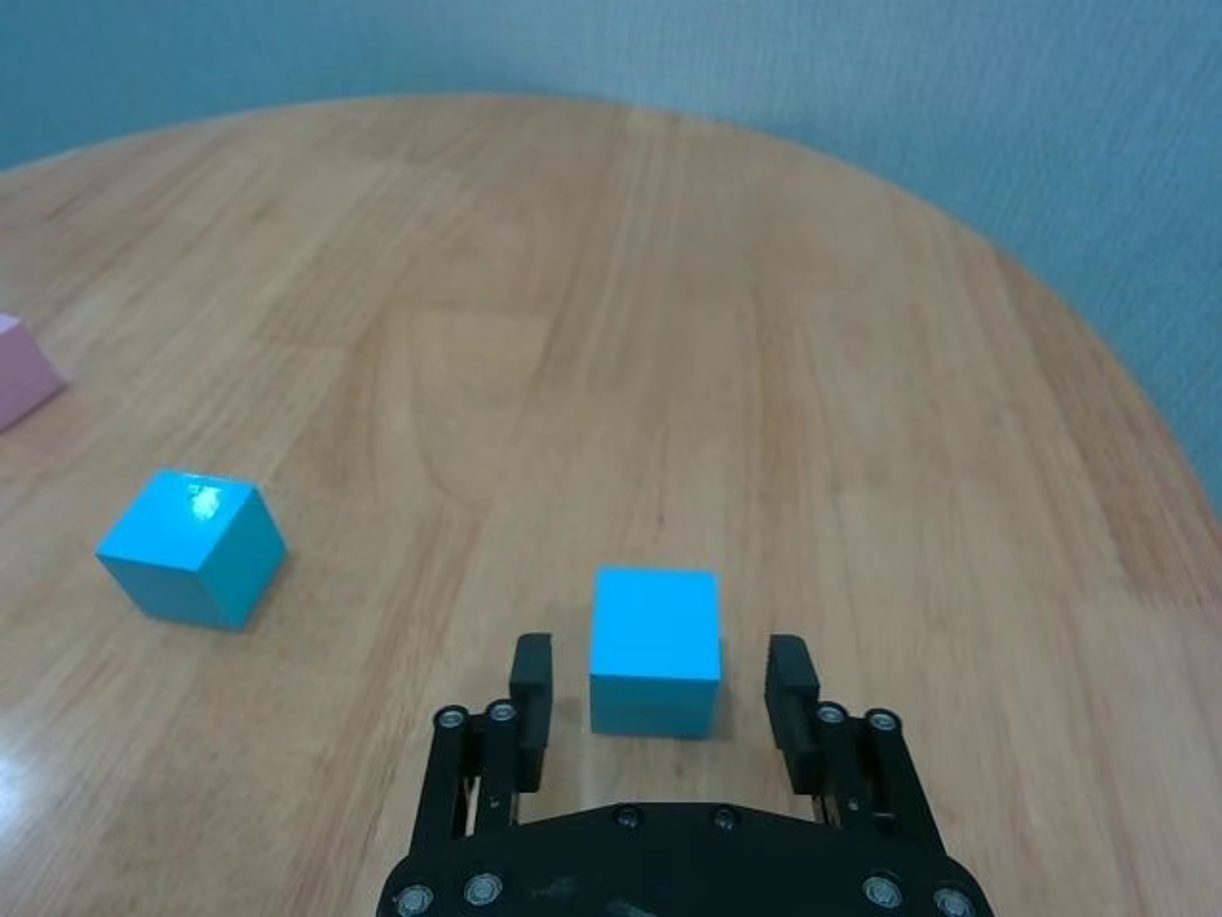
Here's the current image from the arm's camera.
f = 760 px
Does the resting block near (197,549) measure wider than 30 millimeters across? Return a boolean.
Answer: True
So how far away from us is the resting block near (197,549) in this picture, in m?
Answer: 0.195 meters.
